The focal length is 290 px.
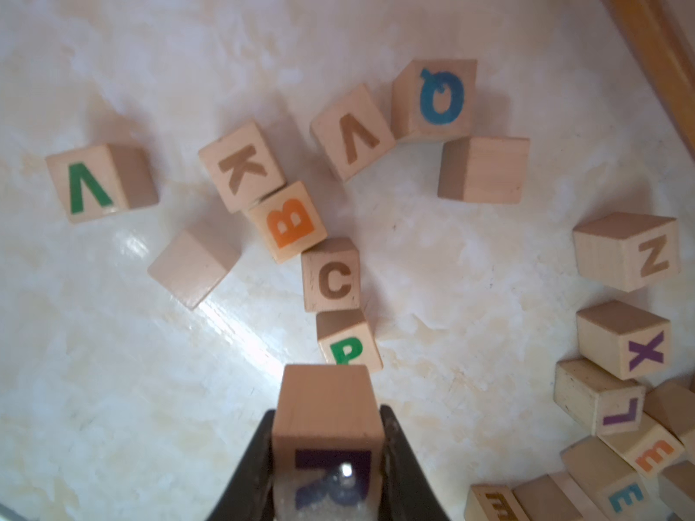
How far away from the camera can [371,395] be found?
0.091 m

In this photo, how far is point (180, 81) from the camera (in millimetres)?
142

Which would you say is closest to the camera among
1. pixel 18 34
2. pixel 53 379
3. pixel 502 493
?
pixel 18 34

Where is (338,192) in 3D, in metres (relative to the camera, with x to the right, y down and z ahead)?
(-0.006, -0.037, 0.167)

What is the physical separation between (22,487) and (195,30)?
0.302 metres

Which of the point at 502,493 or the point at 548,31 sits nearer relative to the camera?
the point at 548,31

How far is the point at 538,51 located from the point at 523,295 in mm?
130

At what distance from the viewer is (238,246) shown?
0.544 ft

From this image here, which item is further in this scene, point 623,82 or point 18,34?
point 623,82

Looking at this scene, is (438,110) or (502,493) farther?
(502,493)

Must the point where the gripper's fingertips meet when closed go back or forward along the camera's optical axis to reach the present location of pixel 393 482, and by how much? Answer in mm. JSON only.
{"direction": "back", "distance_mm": 28}

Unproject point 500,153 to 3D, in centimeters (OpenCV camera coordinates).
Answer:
(7.1, -4.8, 14.5)

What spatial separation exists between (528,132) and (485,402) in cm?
16.5

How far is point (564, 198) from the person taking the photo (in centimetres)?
18.7

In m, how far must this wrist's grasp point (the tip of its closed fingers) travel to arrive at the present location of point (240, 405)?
0.122

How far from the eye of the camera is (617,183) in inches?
7.44

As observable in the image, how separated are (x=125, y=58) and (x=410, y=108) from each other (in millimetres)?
144

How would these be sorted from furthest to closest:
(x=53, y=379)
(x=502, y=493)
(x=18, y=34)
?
(x=502, y=493) → (x=53, y=379) → (x=18, y=34)

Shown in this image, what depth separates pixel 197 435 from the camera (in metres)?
0.192

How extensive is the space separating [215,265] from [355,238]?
80 mm

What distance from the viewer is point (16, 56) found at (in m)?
0.128

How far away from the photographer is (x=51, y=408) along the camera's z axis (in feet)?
0.567

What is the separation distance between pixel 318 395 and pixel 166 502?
21.0cm

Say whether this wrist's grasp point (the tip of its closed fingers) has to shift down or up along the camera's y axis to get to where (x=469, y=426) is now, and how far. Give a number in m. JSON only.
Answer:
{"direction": "down", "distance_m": 0.061}

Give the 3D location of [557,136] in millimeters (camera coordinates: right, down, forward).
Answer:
(117, -66, 177)

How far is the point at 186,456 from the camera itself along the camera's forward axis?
195 mm

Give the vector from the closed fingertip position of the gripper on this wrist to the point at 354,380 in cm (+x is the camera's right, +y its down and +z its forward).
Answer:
(1.2, -1.2, 0.1)
